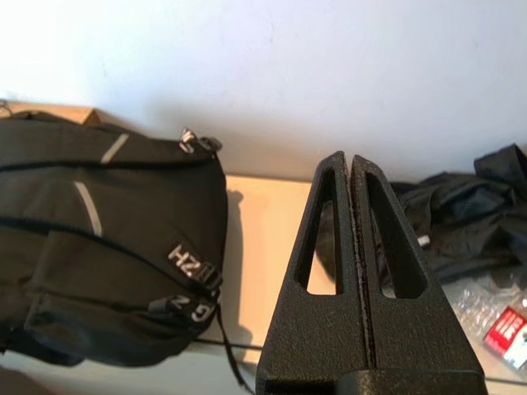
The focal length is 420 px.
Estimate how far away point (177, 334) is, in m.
0.516
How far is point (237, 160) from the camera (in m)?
0.841
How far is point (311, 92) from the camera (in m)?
0.692
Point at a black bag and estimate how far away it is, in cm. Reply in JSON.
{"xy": [62, 213], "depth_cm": 49.5}
